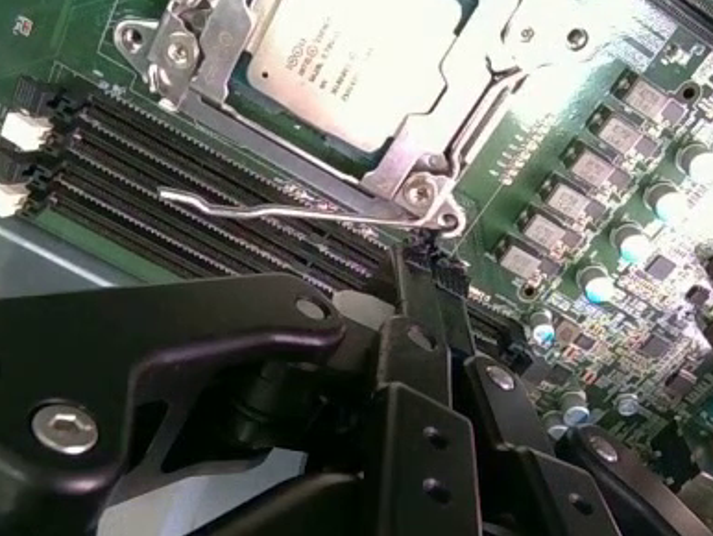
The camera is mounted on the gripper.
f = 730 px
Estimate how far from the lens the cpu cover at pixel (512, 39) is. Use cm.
Estimated at 17.7 cm.
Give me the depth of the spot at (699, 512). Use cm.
Estimated at 21.2 cm.
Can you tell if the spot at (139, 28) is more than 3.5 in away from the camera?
Yes
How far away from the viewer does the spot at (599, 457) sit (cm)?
Close to 11.2 cm.
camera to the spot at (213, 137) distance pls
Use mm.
Depth: 198 mm.
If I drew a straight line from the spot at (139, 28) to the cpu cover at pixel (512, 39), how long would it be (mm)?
That's roughly 91 mm.
